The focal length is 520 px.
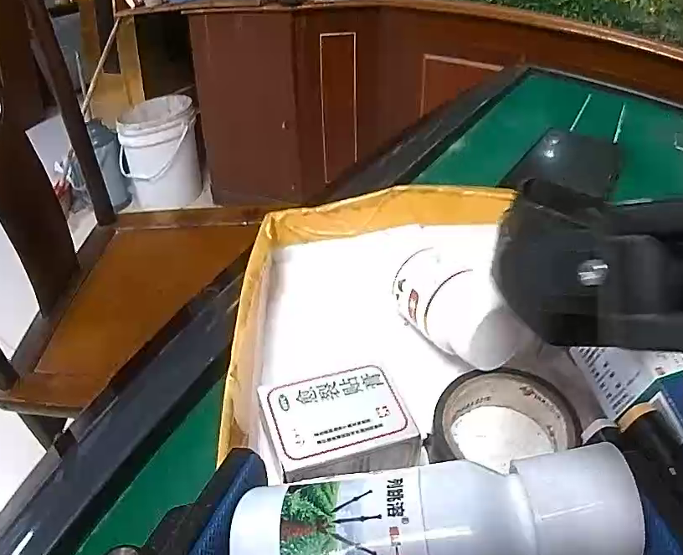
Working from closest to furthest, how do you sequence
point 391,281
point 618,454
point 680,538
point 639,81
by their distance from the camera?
point 680,538 → point 618,454 → point 391,281 → point 639,81

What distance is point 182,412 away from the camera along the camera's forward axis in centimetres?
21.0

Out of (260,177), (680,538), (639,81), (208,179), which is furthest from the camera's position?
(208,179)

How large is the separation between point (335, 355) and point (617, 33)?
47.10 inches

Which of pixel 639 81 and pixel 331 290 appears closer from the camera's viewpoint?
pixel 331 290

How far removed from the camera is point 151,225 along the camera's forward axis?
83.3 cm

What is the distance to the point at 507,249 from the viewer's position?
12.3 cm

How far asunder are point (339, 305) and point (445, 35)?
3.994 feet

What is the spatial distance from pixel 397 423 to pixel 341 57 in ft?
4.52

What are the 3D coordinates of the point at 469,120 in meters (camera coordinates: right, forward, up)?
(0.113, 0.444, 0.145)

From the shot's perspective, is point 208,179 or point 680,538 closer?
point 680,538

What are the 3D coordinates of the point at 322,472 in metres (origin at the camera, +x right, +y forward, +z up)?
(-0.007, 0.146, -0.058)

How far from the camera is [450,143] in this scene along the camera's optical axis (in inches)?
16.15

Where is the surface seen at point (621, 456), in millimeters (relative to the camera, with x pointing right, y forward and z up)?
(57, 90, -37)

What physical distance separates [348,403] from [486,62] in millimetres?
1270

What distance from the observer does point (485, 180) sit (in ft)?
1.19

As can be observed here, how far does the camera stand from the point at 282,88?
55.50 inches

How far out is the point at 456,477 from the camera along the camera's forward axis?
3.51 inches

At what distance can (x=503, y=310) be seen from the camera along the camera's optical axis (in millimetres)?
182

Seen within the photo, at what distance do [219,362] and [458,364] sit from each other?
4.19 inches

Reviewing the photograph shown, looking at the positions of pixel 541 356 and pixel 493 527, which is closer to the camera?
pixel 493 527

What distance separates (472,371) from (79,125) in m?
0.78

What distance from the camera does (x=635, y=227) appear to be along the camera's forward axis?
56mm
